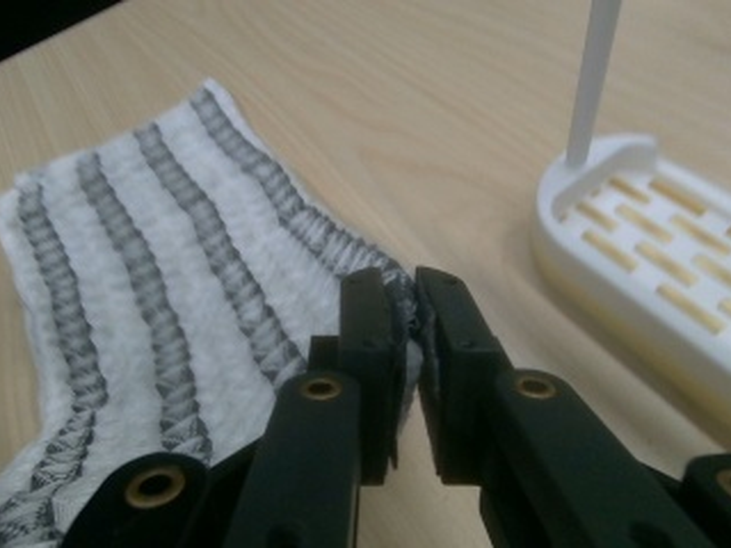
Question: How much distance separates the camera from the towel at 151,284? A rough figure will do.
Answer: around 22 cm

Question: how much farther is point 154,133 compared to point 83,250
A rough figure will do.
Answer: around 4 cm

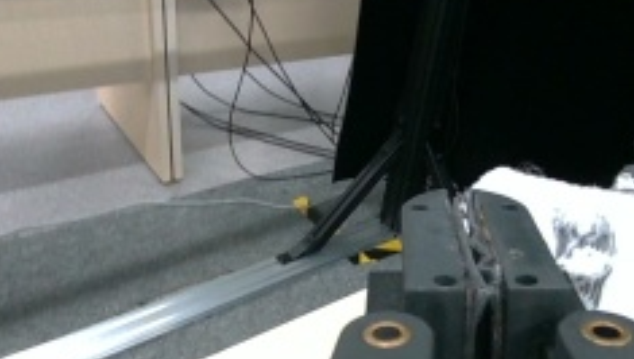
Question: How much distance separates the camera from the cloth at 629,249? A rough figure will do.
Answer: around 12 cm

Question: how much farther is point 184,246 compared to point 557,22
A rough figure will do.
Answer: around 41 cm

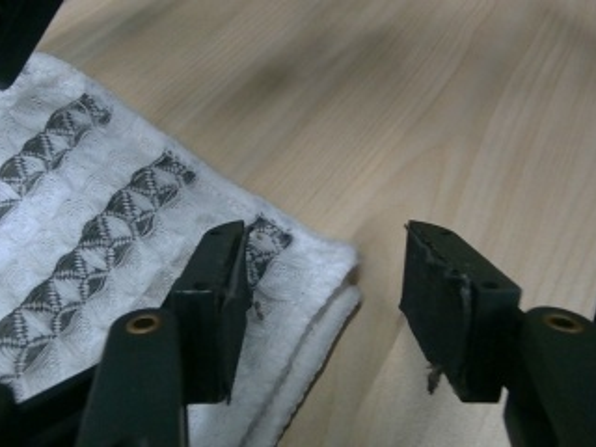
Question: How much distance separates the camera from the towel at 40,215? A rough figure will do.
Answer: around 11 cm

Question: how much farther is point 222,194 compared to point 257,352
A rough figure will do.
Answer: around 2 cm

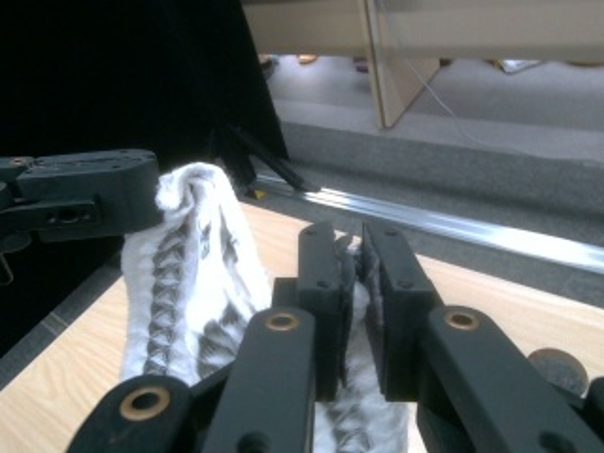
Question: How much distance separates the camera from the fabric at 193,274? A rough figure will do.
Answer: around 11 cm

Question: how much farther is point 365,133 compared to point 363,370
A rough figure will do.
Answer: around 172 cm

